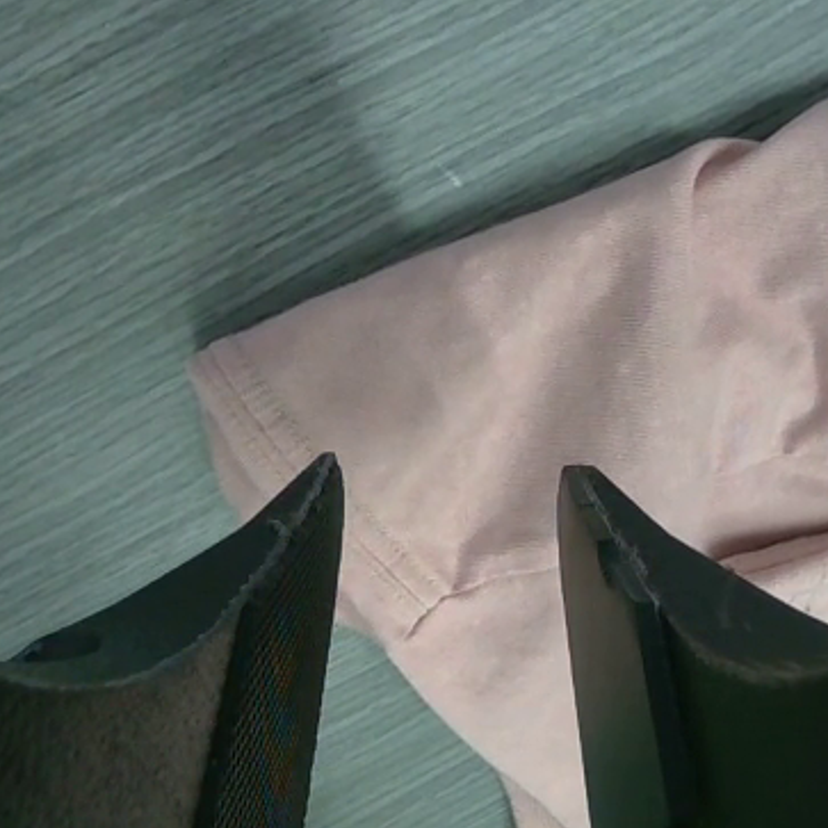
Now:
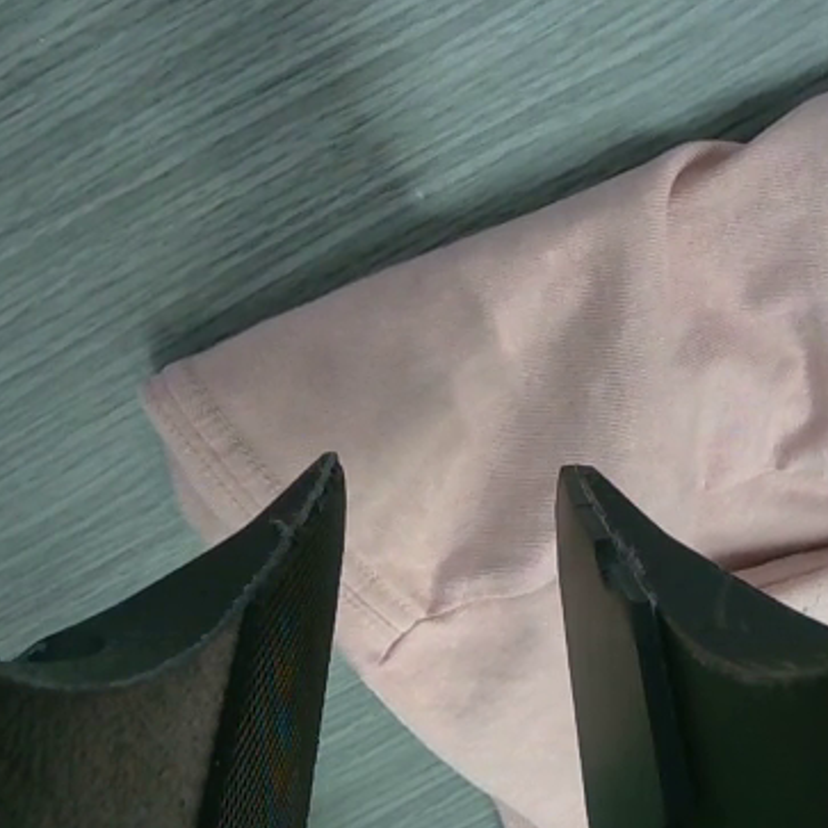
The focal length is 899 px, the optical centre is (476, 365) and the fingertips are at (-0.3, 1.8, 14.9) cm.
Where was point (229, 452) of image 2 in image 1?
[274, 424]
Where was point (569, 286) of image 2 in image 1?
[600, 270]
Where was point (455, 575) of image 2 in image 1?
[480, 552]
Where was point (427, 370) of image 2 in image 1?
[465, 349]
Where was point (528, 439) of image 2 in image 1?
[556, 417]
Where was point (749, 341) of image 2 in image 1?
[762, 327]
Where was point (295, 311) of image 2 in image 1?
[338, 291]
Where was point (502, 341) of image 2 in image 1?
[535, 322]
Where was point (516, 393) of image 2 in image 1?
[547, 372]
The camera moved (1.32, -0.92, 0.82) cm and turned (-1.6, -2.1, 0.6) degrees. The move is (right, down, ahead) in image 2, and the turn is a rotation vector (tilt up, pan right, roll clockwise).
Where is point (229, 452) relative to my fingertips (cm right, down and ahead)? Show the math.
In image 1: (274, 424)
Lens distortion: small
Without the rotation = (274, 424) rotated by (1.6, 2.1, -0.6) degrees = (309, 400)
Shift in x = 309 - 229 = 80 px
Pixels from centre = 309 - 476 = -167 px
Depth = (focal length * move right - pixels from centre * move ahead) / shift = (899 * 1.32 - (-167) * 0.82) / 80 = (1186.68 - (-136.94)) / 80 = 1323.62 / 80 = 16.5 cm
Right of the camera = (x - centre x) * depth / focal length = (229 - 476) * 16.5 / 899 = -4.5 cm
Down from the camera = (y - centre y) * depth / focal length = (452 - 365) * 16.5 / 899 = 1.6 cm
From the fingertips = (right, down, depth) - fingertips = (-4.5, 1.6, 16.5) - (-0.3, 1.8, 14.9) = (-4.2, -0.2, 1.6) cm
Between the fingers? maybe
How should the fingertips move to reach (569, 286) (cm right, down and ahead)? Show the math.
In image 1: (600, 270)
Lens distortion: small
Without the rotation = (600, 270) rotated by (1.6, 2.1, -0.6) degrees = (633, 242)
Shift in x = 633 - 569 = 64 px
Pixels from centre = 633 - 476 = 157 px
Depth = (focal length * move right - pixels from centre * move ahead) / shift = (899 * 1.32 - 157 * 0.82) / 64 = (1186.68 - 128.74) / 64 = 1057.94 / 64 = 16.5 cm
Right of the camera = (x - centre x) * depth / focal length = (569 - 476) * 16.5 / 899 = 1.7 cm
Down from the camera = (y - centre y) * depth / focal length = (286 - 365) * 16.5 / 899 = -1.4 cm
From the fingertips = (right, down, depth) - fingertips = (1.7, -1.4, 16.5) - (-0.3, 1.8, 14.9) = (2.0, -3.2, 1.6) cm
Between the fingers? no
